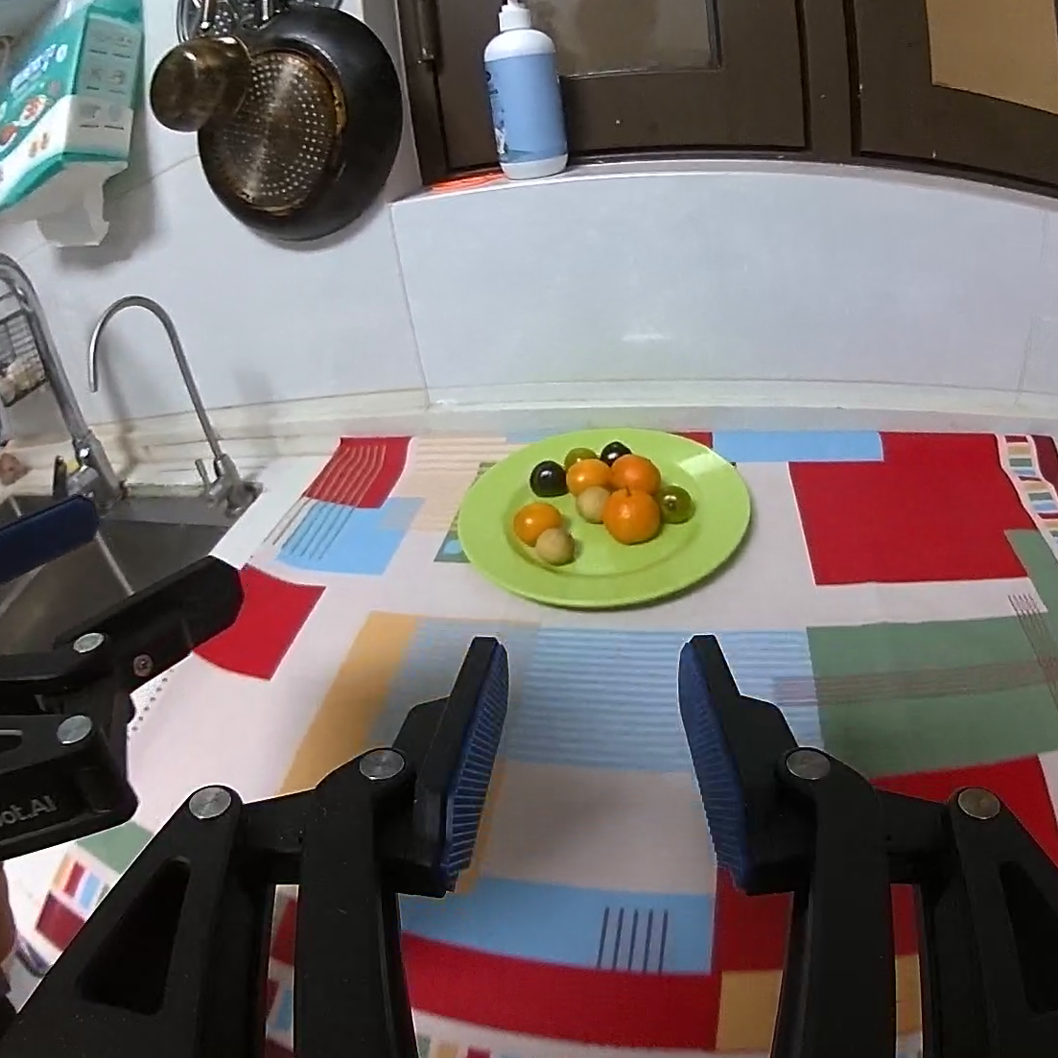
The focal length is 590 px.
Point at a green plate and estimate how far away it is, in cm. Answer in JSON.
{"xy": [709, 545], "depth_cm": 40.0}
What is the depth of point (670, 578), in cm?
37.4
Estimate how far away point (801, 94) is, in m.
0.411
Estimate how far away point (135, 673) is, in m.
0.090
